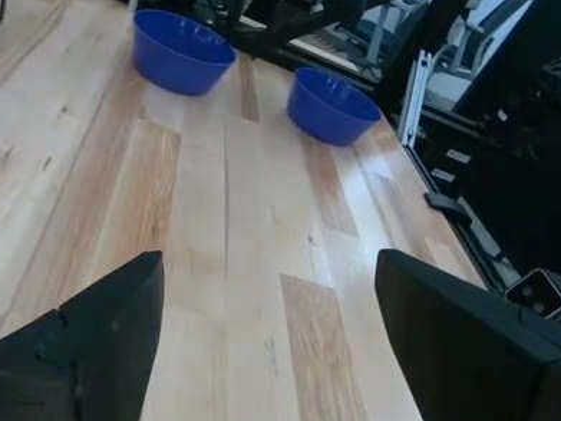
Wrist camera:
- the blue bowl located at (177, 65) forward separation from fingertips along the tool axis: 396 mm
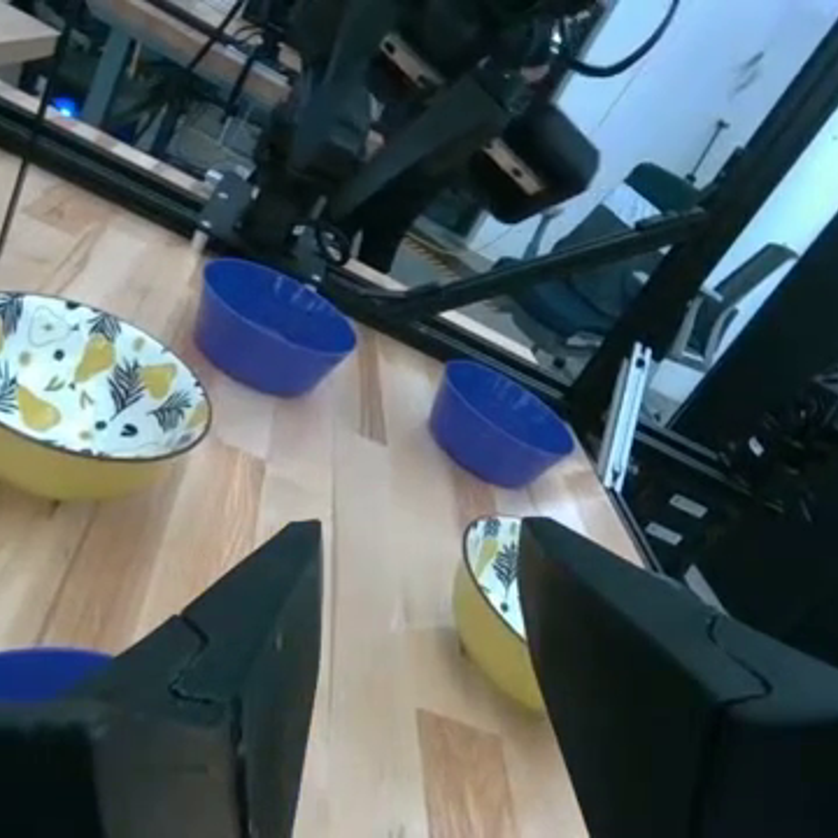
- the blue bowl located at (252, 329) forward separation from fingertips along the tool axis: 383 mm
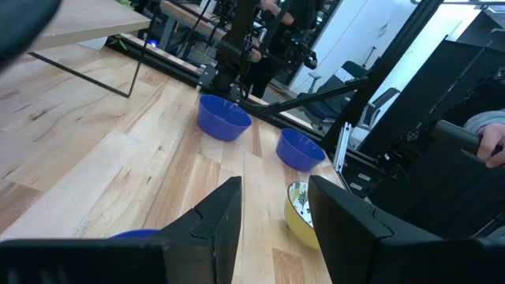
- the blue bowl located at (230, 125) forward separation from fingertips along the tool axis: 384 mm
